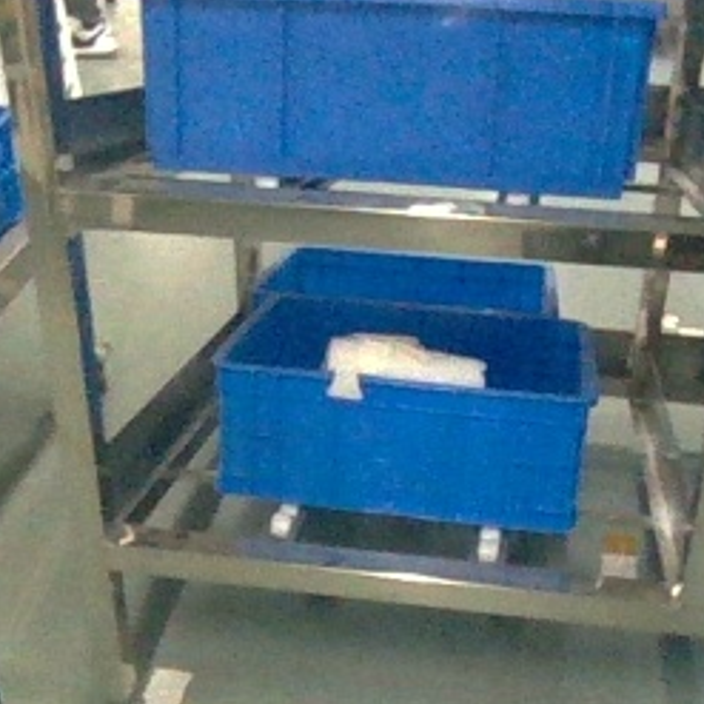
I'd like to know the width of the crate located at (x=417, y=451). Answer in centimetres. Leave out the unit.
40.8
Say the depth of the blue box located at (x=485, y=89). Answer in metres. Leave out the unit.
1.027
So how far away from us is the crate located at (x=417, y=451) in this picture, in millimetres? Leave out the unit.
1292
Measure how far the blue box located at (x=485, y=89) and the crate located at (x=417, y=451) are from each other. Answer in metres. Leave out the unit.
0.431
